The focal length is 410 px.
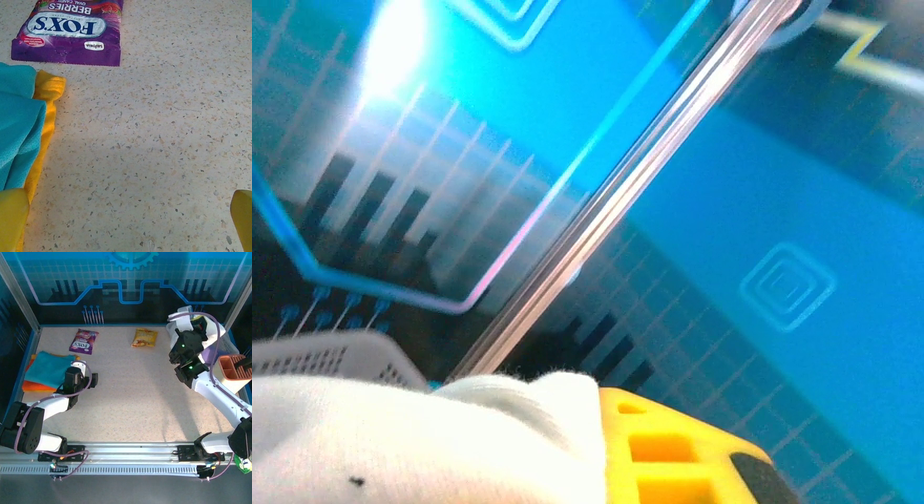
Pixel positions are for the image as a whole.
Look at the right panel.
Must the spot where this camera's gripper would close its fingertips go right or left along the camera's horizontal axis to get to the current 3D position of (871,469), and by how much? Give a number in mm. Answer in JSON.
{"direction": "right", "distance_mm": 236}

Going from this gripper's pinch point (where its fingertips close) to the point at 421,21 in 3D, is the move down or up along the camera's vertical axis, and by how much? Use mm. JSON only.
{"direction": "up", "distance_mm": 249}

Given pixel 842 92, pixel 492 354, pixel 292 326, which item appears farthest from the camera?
pixel 492 354

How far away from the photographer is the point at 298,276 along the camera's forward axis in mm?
459

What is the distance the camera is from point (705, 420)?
1.445ft

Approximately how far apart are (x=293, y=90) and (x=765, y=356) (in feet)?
1.67

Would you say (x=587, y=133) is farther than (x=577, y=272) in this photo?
No

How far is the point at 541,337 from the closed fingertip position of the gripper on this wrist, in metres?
0.55

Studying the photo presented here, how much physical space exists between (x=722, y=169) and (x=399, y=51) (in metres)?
0.37

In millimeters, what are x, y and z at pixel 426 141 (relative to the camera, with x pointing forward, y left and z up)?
(438, 174, 123)

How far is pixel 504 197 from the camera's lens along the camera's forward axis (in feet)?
1.72

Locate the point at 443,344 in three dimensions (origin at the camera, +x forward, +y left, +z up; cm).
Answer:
(63.3, 22.5, -13.7)

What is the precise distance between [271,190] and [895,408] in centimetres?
60.1

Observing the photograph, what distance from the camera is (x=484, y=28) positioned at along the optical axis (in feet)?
1.31

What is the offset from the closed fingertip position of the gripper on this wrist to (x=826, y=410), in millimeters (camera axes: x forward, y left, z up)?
(281, -217, -107)

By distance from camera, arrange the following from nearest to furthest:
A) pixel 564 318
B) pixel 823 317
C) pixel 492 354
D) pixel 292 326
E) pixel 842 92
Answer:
1. pixel 823 317
2. pixel 842 92
3. pixel 292 326
4. pixel 564 318
5. pixel 492 354

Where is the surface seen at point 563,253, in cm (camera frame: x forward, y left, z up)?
(60.4, 3.8, 0.4)

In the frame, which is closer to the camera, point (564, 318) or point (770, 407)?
point (770, 407)

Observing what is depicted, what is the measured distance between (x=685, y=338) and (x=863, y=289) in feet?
0.62

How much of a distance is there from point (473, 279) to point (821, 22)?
54.6 centimetres

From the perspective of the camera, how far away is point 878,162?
15.73 inches

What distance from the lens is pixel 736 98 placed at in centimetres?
52.2

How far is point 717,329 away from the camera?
459mm

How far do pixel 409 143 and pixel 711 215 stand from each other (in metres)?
0.35

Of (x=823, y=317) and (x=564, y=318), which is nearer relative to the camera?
(x=823, y=317)

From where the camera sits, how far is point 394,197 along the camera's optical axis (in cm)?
45.8

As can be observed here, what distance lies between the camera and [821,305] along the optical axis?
398 mm
